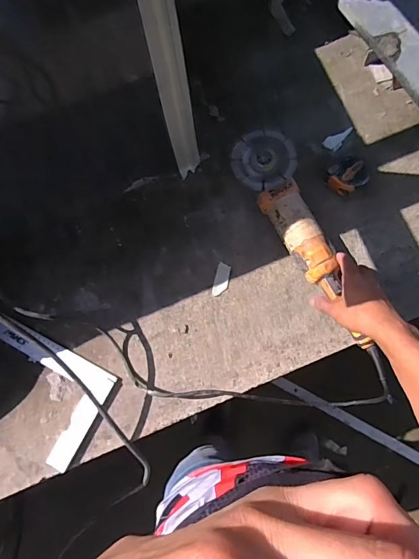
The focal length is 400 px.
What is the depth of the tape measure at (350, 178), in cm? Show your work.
Edge pixels: (327, 185), (365, 166)
True span ≈ 7.8 cm
Apparent span = √((365 − 327)² + (185 − 166)²) = 42 px
Depth = focal length × true span / apparent span = 400 × 7.8 / 42 = 74.3 cm
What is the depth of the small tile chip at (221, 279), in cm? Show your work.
Edge pixels: (223, 262), (214, 297)
True span ≈ 6.4 cm
Apparent span = √((223 − 214)² + (297 − 262)²) = 36 px
Depth = focal length × true span / apparent span = 400 × 6.4 / 36 = 71.1 cm
